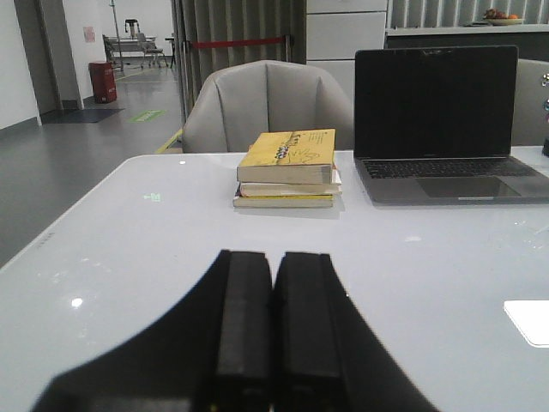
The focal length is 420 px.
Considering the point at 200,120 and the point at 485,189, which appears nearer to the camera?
the point at 485,189

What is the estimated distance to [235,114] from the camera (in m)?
1.149

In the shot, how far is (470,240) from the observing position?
21.01 inches

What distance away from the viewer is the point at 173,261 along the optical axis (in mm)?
509

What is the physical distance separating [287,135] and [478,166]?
34.9 cm

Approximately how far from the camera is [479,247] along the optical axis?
1.697 ft

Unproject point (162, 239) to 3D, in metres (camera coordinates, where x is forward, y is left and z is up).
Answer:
(0.563, 0.151, -0.070)

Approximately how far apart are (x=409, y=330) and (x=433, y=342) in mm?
22

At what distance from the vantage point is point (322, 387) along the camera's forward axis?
6.9cm

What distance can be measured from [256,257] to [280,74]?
3.639ft

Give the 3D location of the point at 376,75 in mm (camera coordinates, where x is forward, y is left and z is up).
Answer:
(789, -189, 207)

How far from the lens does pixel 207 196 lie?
0.693 meters

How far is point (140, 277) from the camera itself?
0.479 m

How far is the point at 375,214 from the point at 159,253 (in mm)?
307

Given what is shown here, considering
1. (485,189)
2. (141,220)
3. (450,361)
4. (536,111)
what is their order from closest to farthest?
(450,361), (141,220), (485,189), (536,111)

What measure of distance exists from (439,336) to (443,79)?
0.555 meters

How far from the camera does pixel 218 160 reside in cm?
87.1

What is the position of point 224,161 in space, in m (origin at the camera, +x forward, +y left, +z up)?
(0.858, 0.104, 0.051)

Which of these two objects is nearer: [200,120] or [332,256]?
[332,256]

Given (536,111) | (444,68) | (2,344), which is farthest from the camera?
(536,111)

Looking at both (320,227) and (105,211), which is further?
(105,211)

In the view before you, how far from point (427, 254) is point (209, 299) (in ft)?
1.508

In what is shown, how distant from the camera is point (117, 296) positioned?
1.468 ft
